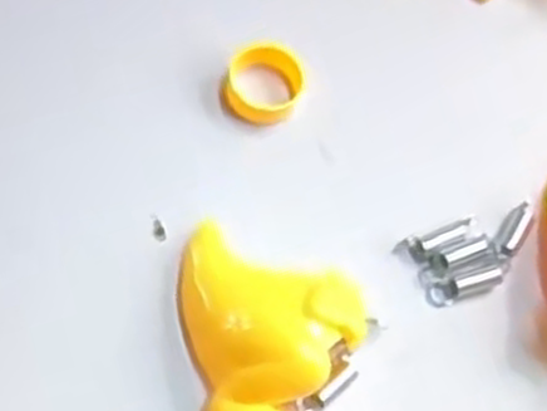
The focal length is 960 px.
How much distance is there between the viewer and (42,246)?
11.75 inches

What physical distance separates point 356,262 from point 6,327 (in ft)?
0.373

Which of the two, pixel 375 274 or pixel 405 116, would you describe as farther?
pixel 405 116

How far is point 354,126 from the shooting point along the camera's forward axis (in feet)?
1.117

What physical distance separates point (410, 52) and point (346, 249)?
8.3 centimetres

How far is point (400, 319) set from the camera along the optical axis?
308 millimetres

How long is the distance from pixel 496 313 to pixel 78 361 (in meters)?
0.134

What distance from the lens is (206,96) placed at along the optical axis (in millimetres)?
327

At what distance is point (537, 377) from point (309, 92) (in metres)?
0.120

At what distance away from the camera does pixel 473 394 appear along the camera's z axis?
307mm

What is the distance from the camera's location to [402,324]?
1.007 ft

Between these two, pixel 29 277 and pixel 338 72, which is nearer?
pixel 29 277

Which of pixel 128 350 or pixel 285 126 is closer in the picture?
pixel 128 350

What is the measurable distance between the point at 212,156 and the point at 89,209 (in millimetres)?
45

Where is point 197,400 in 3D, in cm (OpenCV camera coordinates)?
(-2.3, 5.9, 29.1)

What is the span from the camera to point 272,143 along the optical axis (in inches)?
12.92

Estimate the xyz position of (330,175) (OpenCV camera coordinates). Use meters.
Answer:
(0.019, -0.010, 0.329)

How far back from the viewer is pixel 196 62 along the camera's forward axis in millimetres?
336

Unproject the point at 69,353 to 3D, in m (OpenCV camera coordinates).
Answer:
(-0.063, 0.046, 0.290)

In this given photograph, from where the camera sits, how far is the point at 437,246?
12.44 inches

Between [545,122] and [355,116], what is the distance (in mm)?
69
